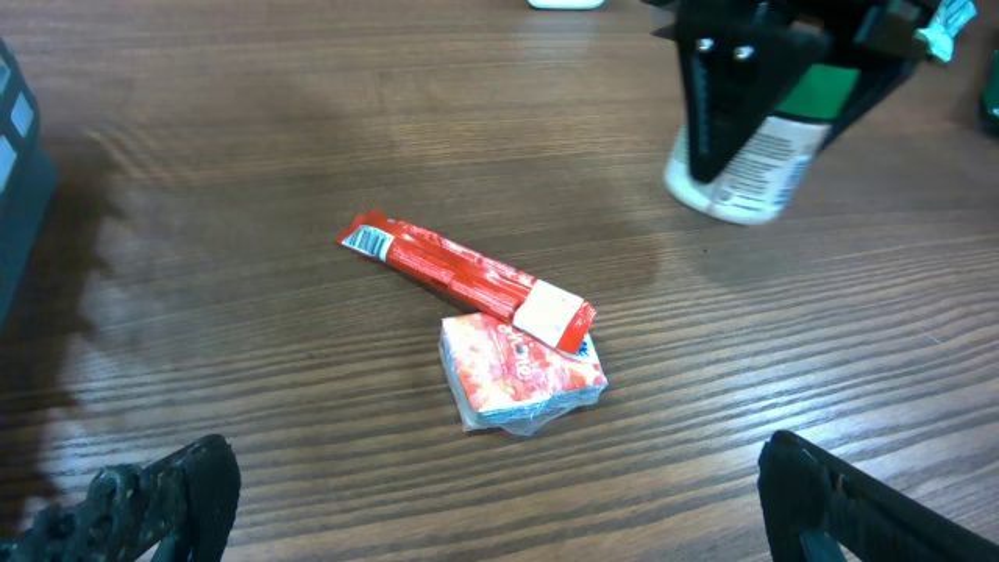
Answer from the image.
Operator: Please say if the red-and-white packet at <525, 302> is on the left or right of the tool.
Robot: Right
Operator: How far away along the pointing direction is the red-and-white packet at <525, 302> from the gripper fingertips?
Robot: Roughly 15.1 centimetres
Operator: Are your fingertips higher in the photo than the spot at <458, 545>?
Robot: Yes
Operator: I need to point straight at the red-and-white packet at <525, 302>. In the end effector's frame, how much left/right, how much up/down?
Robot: 1.2 centimetres to the right, 4.7 centimetres down
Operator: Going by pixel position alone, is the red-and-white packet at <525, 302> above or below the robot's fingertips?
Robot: Above
